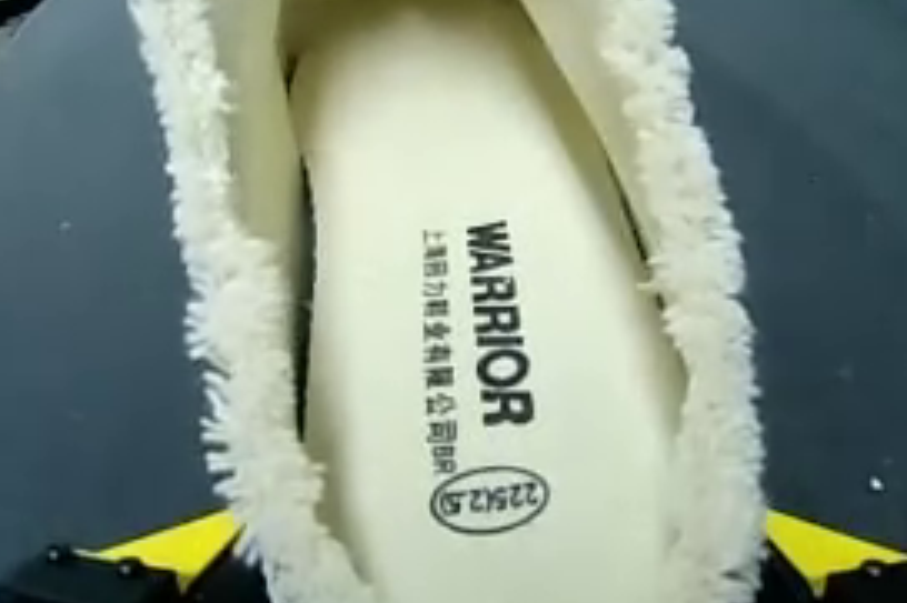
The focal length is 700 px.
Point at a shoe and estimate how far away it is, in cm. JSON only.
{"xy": [458, 234], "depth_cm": 12.6}
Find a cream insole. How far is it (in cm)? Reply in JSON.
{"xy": [471, 551], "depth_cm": 8.6}
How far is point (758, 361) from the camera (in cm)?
14.0
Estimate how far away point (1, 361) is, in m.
0.15
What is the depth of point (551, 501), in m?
0.09
